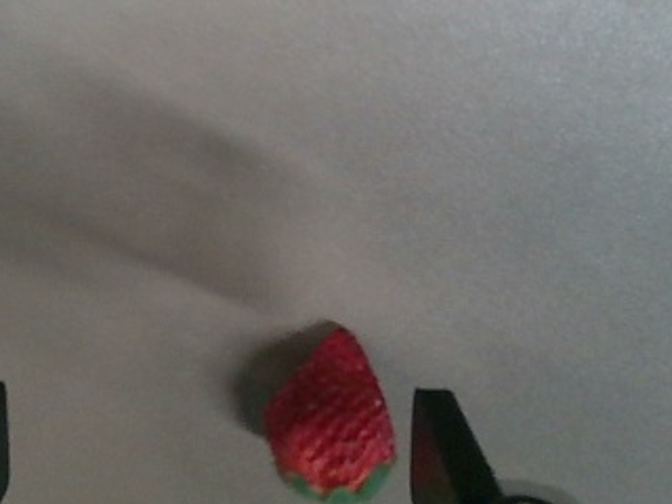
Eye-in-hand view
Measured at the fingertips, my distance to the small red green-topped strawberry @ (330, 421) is 35 mm.
